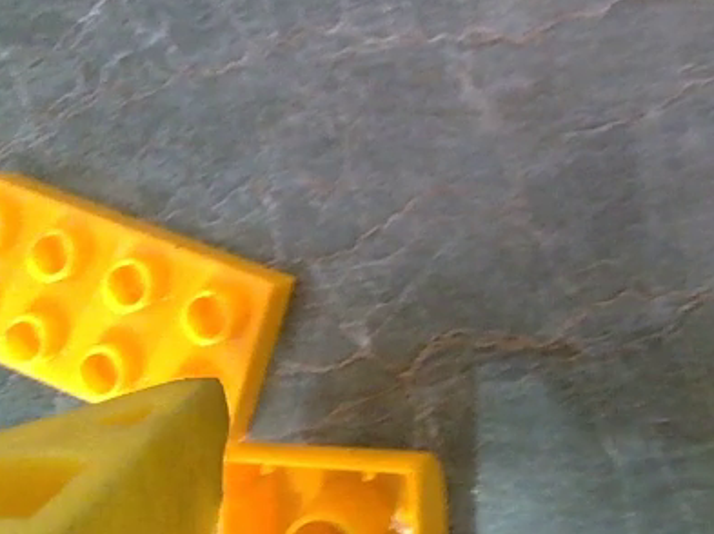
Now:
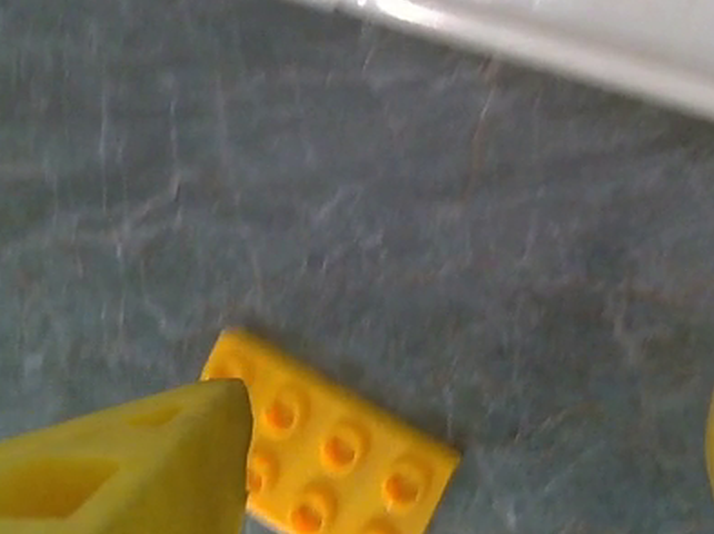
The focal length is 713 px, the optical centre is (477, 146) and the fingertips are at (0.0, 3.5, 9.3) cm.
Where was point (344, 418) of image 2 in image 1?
[135, 249]
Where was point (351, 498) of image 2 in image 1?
[156, 342]
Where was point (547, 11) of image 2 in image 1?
out of view
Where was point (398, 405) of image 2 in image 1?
[213, 230]
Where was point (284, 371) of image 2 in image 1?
[62, 210]
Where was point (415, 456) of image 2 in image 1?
[227, 281]
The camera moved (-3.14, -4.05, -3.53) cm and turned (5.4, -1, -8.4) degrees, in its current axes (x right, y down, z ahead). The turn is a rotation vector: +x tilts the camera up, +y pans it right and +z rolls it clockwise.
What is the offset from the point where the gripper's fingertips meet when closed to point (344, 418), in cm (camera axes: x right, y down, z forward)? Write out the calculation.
Same point in image 1: (135, 249)
Lens distortion: small
With the camera's turn undone = (135, 249) rotated by (-5.4, 1, 8.4) degrees = (129, 266)
Shift in x = 129 − 344 = -215 px
Pixels from centre = 129 − 477 = -348 px
Depth = (focal length × move right − pixels from centre × move ahead) / shift = (713 × (-3.14) − (-348) × (-3.53)) / (-215) = (-2238.82 − 1228.44) / (-215) = -3467.26 / (-215) = 16.1 cm
Right of the camera = (x − centre x) × depth / focal length = (344 − 477) × 16.1 / 713 = -3.0 cm
Down from the camera = (y − centre y) × depth / focal length = (418 − 146) × 16.1 / 713 = 6.1 cm
From the fingertips = (right, down, depth) − fingertips = (-3.0, 6.1, 16.1) − (0.0, 3.5, 9.3) = (-3.0, 2.6, 6.8) cm
Is that point where the fingertips would close? no
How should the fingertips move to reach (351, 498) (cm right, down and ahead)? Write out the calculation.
Same point in image 1: (156, 342)
Lens distortion: small
With the camera's turn undone = (156, 342) rotated by (-5.4, 1, 8.4) degrees = (132, 364)
Shift in x = 132 − 351 = -219 px
Pixels from centre = 132 − 477 = -345 px
Depth = (focal length × move right − pixels from centre × move ahead) / shift = (713 × (-3.14) − (-345) × (-3.53)) / (-219) = (-2238.82 − 1217.85) / (-219) = -3456.67 / (-219) = 15.8 cm
Right of the camera = (x − centre x) × depth / focal length = (351 − 477) × 15.8 / 713 = -2.8 cm
Down from the camera = (y − centre y) × depth / focal length = (498 − 146) × 15.8 / 713 = 7.8 cm
From the fingertips = (right, down, depth) − fingertips = (-2.8, 7.8, 15.8) − (0.0, 3.5, 9.3) = (-2.8, 4.3, 6.5) cm
Is that point where the fingertips would close? no
